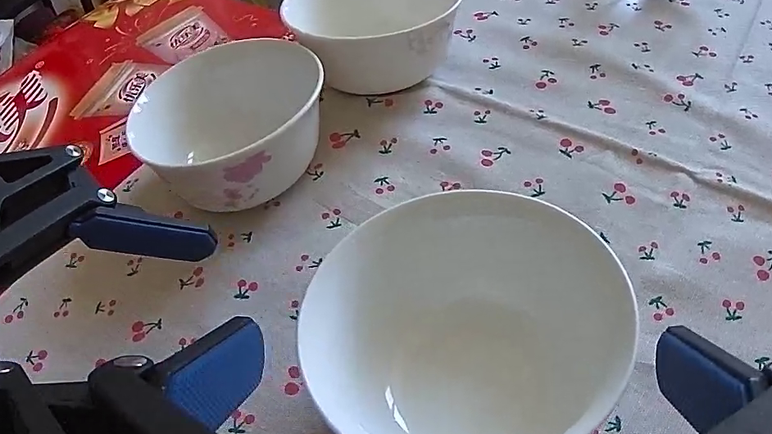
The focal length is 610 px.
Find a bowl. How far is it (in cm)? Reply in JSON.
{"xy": [466, 335], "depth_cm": 21.7}
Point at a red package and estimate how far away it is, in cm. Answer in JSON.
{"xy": [74, 92], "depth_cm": 46.6}
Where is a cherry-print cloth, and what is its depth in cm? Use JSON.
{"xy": [758, 173], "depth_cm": 30.0}
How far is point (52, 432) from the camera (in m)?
0.062
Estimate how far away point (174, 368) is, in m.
0.101
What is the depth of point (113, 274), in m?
0.280
